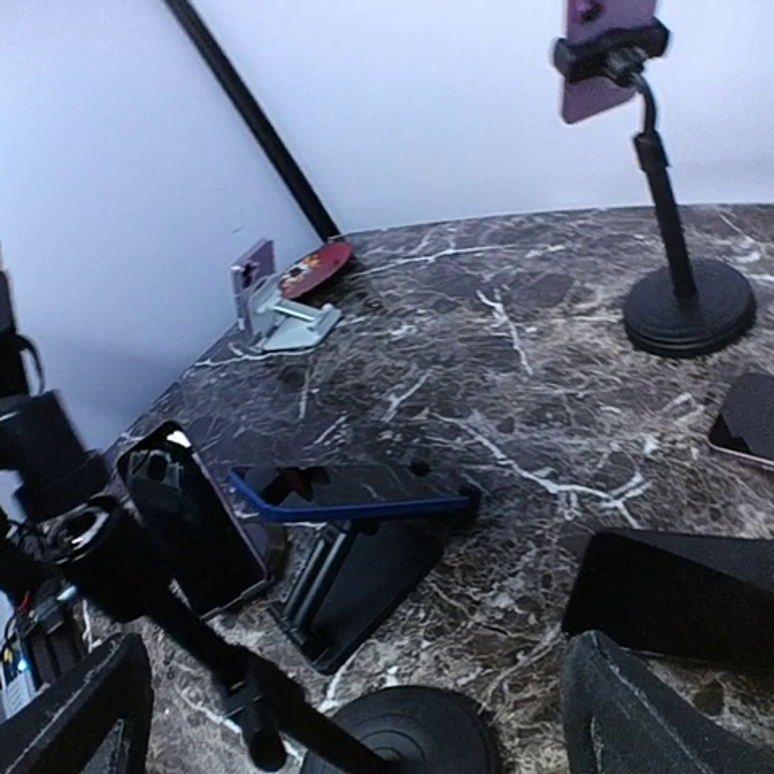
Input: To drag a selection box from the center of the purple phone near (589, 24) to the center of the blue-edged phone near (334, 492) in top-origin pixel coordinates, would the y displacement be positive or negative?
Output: positive
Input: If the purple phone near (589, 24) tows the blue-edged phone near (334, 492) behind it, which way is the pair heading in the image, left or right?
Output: right
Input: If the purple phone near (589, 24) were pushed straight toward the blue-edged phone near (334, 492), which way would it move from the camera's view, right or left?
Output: left
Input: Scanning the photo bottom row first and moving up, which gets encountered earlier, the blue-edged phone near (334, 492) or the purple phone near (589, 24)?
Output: the blue-edged phone
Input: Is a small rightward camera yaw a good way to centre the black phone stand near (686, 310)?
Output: yes
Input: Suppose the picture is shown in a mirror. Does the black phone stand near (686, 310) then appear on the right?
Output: no
